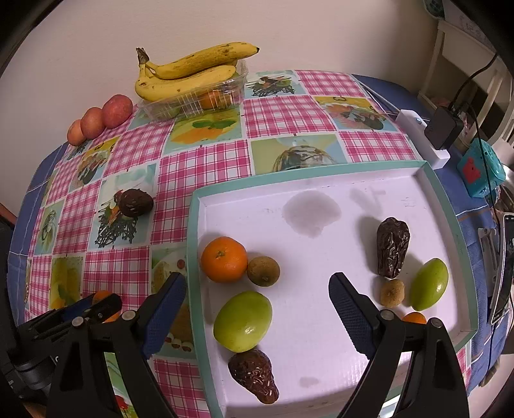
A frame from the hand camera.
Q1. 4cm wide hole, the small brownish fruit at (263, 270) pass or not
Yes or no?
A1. Yes.

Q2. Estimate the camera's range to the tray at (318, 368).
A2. 12.7cm.

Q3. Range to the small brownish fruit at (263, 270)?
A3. 14.9cm.

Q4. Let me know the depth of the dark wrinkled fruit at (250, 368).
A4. 11.1cm.

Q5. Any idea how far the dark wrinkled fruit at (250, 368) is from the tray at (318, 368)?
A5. 6.3cm.

